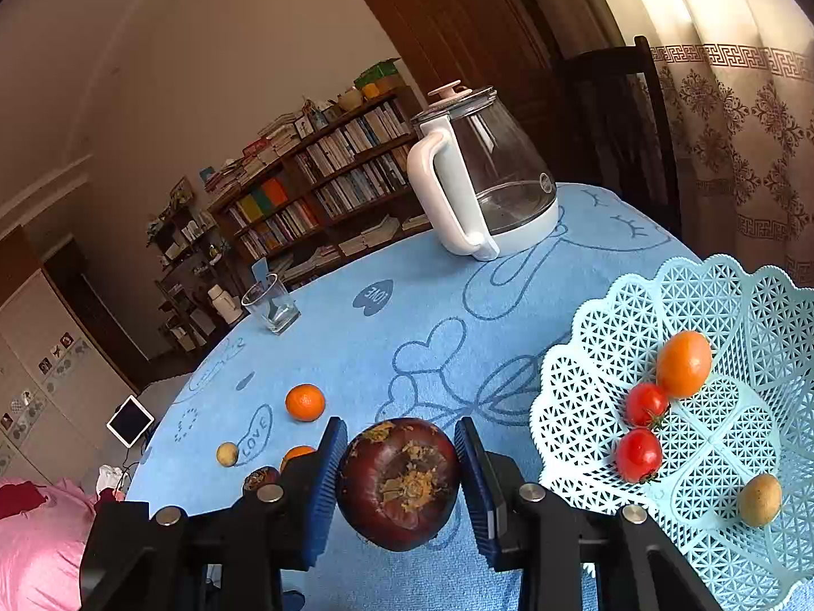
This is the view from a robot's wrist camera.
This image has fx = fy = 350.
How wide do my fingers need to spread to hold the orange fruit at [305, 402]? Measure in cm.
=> 3.7cm
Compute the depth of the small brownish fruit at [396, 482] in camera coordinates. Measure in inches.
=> 3.7in
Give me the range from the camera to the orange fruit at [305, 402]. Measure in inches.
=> 12.5in
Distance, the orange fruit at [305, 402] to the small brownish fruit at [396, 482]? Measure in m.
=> 0.241m
